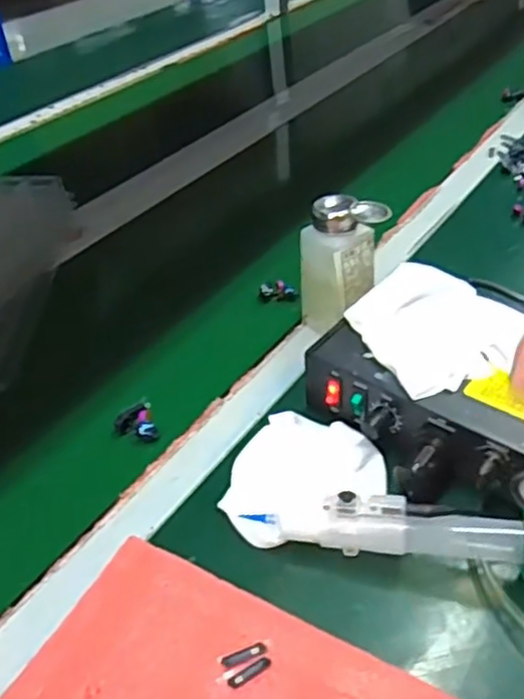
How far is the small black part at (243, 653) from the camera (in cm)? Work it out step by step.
Edges: (220, 664), (266, 645)
Physical size ~ 2.9 cm
Size in pixels = sqrt((266 - 220)**2 + (664 - 645)**2) = 50 px
Focal length ~ 680 px
Depth = focal length * physical size / size in pixels = 680 * 2.9 / 50 = 39.4 cm
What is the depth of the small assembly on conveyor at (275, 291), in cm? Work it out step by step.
Edges: (258, 293), (297, 291)
Physical size ~ 4.0 cm
Size in pixels = sqrt((297 - 258)**2 + (293 - 291)**2) = 39 px
Depth = focal length * physical size / size in pixels = 680 * 4.0 / 39 = 69.7 cm
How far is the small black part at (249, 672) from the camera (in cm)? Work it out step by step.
Edges: (228, 685), (270, 659)
Physical size ~ 2.8 cm
Size in pixels = sqrt((270 - 228)**2 + (685 - 659)**2) = 49 px
Depth = focal length * physical size / size in pixels = 680 * 2.8 / 49 = 38.9 cm
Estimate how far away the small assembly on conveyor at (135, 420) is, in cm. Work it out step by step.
Edges: (113, 427), (157, 427)
Physical size ~ 3.6 cm
Size in pixels = 157 - 113 = 44 px
Depth = focal length * physical size / size in pixels = 680 * 3.6 / 44 = 55.6 cm
